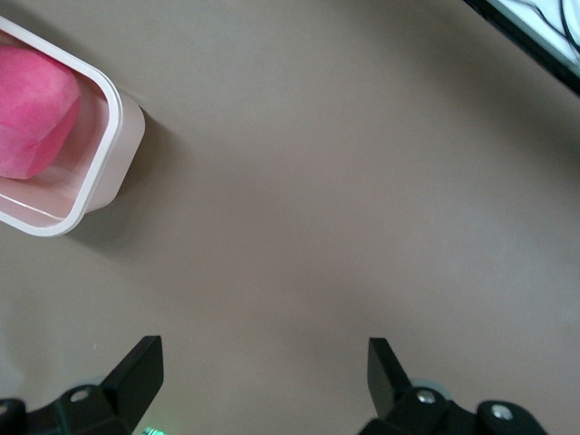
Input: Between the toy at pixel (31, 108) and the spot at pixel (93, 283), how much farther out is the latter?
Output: about 16.3 cm
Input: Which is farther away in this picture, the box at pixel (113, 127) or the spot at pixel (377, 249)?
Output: the spot at pixel (377, 249)
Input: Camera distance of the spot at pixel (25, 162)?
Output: about 49.0 cm
